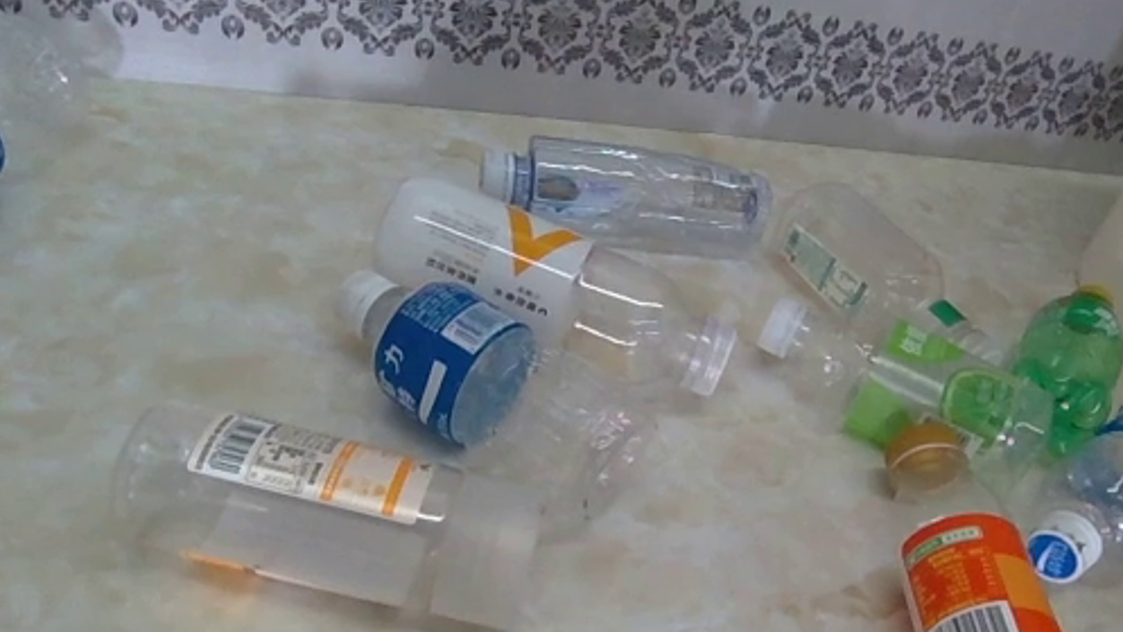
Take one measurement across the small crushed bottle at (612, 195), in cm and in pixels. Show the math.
Physical size ≈ 18.3 cm
Edge pixels: (479, 176), (766, 217)
Size in the image = √((766 − 479)² + (217 − 176)²) = 290 px
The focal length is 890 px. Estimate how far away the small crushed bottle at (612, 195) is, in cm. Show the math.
Depth = focal length × physical size ÷ size in the image = 890 × 18.3 ÷ 290 = 56.2 cm
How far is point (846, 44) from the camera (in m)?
0.690
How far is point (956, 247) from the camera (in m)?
0.688
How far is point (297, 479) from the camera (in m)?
0.321
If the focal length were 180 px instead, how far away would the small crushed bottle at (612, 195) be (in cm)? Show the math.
Depth = focal length × physical size ÷ size in the image = 180 × 18.3 ÷ 290 = 11.4 cm
